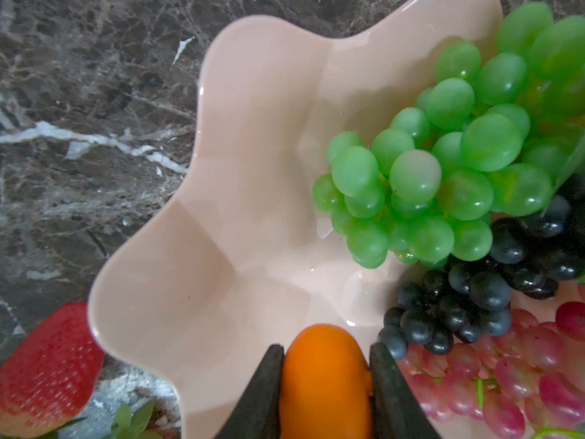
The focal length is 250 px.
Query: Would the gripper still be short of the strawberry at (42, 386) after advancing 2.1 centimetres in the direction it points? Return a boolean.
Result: false
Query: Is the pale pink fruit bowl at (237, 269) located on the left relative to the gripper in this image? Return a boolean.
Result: true
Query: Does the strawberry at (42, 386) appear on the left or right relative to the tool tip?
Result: left
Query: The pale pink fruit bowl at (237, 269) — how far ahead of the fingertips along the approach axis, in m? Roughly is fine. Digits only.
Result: 0.04
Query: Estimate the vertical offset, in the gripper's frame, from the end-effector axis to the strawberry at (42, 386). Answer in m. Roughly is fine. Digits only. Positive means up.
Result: -0.03
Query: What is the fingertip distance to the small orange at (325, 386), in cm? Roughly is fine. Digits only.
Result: 2
